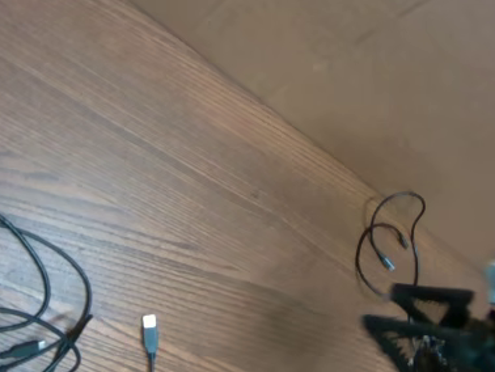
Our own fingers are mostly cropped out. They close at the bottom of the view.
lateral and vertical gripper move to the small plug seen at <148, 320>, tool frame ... left by 7.0 cm and down by 25.1 cm
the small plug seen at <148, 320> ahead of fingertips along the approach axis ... 31.5 cm
